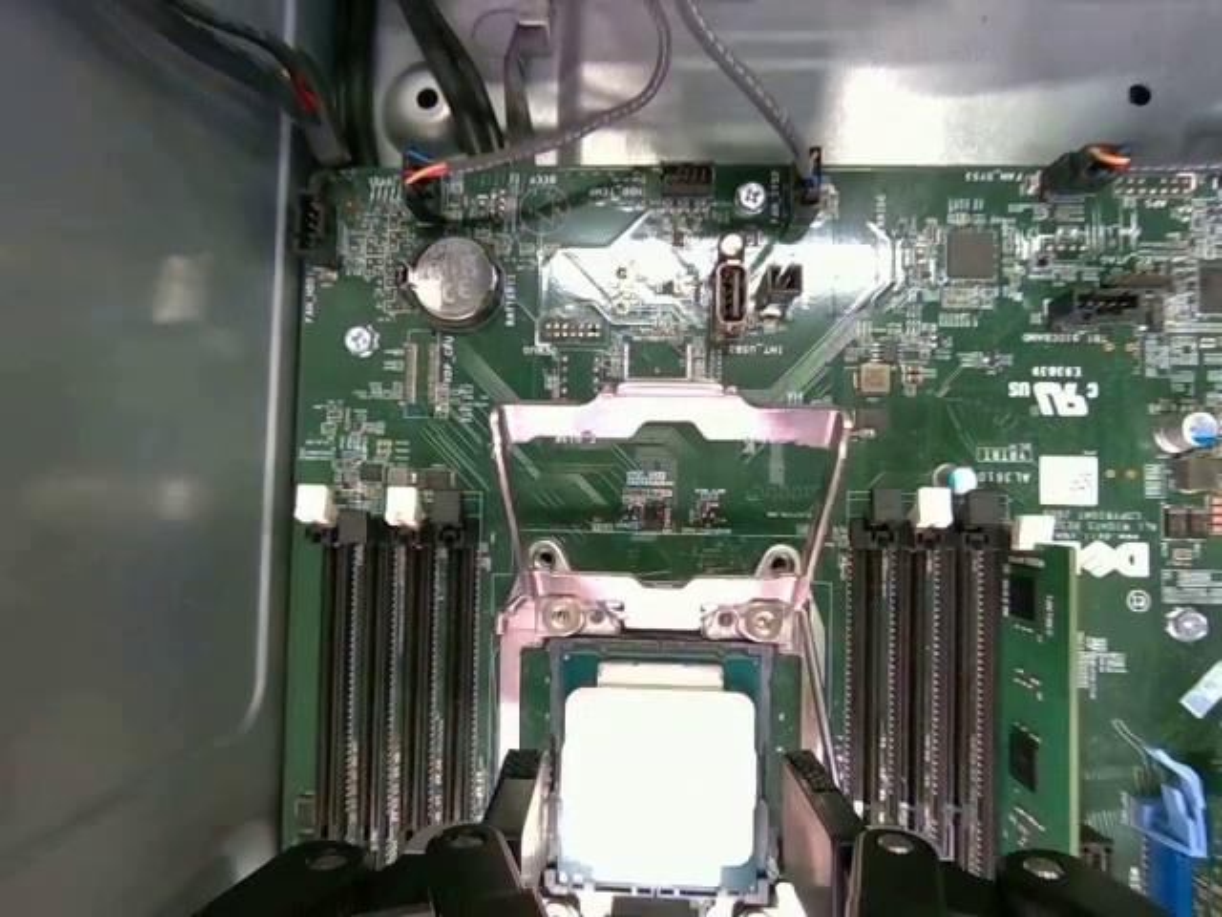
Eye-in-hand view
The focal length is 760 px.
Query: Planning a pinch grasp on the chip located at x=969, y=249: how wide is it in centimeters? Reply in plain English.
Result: The chip located at x=969, y=249: about 1cm.
